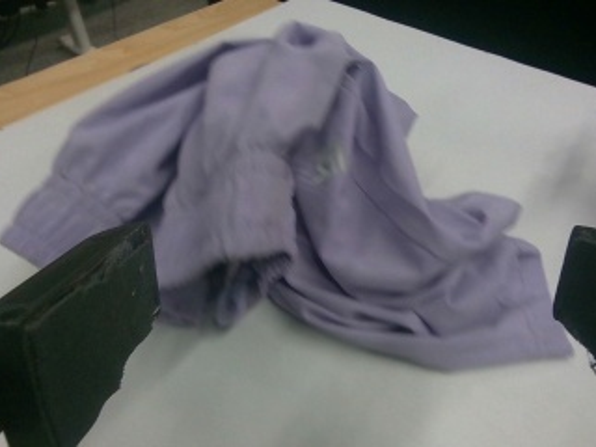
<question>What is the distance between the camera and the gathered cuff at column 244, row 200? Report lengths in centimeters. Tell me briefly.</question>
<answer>The depth is 14.1cm.</answer>
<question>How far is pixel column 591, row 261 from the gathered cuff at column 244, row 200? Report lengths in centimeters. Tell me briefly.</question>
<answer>Just about 10.1cm.</answer>
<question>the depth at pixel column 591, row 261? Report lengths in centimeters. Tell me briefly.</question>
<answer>I'd estimate 7.2cm.</answer>
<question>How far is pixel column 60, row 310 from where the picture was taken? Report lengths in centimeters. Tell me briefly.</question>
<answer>Depth: 6.0cm.</answer>
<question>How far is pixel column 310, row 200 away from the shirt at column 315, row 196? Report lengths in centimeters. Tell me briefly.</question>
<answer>About 0.3cm apart.</answer>
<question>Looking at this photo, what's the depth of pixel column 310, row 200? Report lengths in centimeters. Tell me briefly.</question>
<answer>Depth: 20.7cm.</answer>
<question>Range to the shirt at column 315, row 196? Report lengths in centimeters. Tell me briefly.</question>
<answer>Depth: 20.7cm.</answer>
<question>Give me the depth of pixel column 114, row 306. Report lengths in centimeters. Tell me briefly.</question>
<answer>About 7.1cm.</answer>
